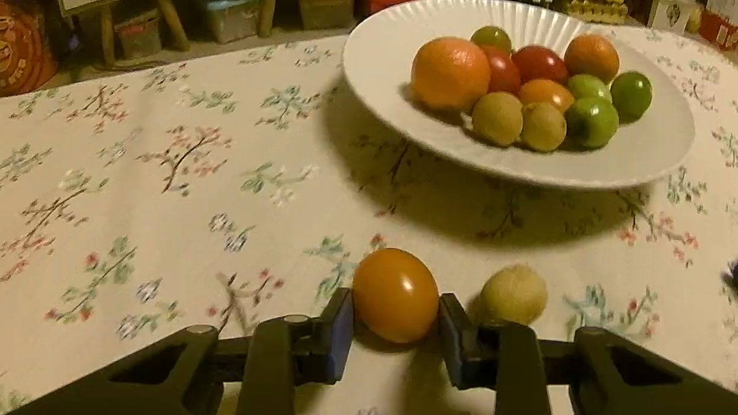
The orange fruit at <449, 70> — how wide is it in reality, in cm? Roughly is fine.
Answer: ~4 cm
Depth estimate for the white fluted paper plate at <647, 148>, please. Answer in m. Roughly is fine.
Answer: ~0.20 m
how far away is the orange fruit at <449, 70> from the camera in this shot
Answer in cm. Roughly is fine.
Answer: ~21 cm
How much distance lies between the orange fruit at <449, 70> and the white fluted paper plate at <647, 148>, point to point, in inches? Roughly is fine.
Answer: ~4 in
